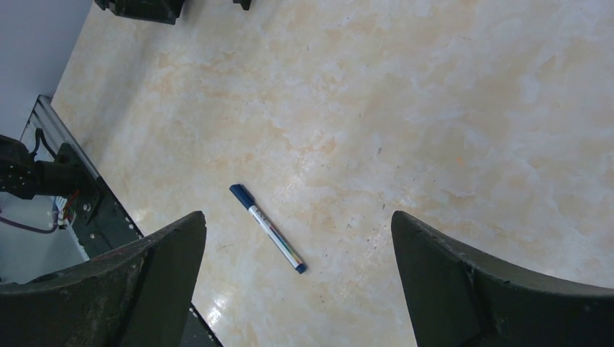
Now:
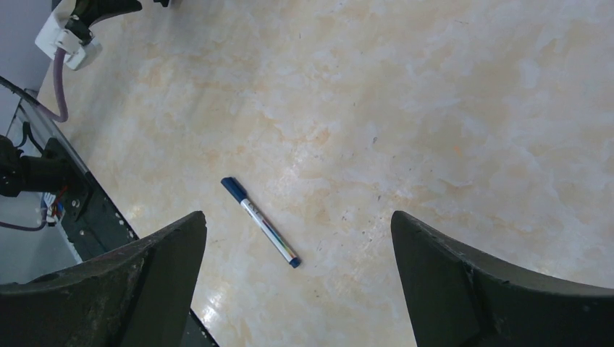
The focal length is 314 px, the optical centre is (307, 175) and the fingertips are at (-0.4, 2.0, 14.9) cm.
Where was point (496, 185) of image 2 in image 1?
[497, 196]
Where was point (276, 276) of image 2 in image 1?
[282, 281]
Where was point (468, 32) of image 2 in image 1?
[470, 48]
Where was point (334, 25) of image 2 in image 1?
[341, 39]
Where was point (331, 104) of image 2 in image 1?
[337, 115]
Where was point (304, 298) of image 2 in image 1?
[309, 304]
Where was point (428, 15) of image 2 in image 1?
[432, 31]
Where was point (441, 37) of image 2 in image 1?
[444, 52]
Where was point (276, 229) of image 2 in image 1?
[283, 235]
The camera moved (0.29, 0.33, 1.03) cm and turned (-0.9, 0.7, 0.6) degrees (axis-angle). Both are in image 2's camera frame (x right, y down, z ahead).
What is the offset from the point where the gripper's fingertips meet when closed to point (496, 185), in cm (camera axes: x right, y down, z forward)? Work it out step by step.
Same point in image 1: (497, 196)
Lens distortion: small
Corrected for the turn = (497, 196) rotated by (0.9, -0.7, -0.6) degrees = (492, 189)
Parallax in x = 492 - 496 = -4 px, too small to triangulate
Depth ≈ 25.4 cm
Right of the camera ≈ 15.5 cm
Down from the camera ≈ 0.8 cm
Offset = (right, down, depth) - fingertips = (15.5, 0.8, 25.4) - (-0.4, 2.0, 14.9) = (15.9, -1.2, 10.5) cm
Would closing now pinch that exact spot? no
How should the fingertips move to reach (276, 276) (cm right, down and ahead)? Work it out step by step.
Same point in image 1: (282, 281)
Lens distortion: small
Corrected for the turn = (282, 281) rotated by (0.9, -0.7, -0.6) degrees = (279, 276)
Parallax in x = 279 - 276 = 3 px, too small to triangulate
Depth ≈ 34.6 cm
Right of the camera = (x - centre x) · depth / focal length = (276 - 307) · 34.6 / 314 = -3.4 cm
Down from the camera = (y - centre y) · depth / focal length = (276 - 175) · 34.6 / 314 = 11.1 cm
Offset = (right, down, depth) - fingertips = (-3.4, 11.1, 34.6) - (-0.4, 2.0, 14.9) = (-3.0, 9.1, 19.7) cm
Would closing now pinch that exact spot? no
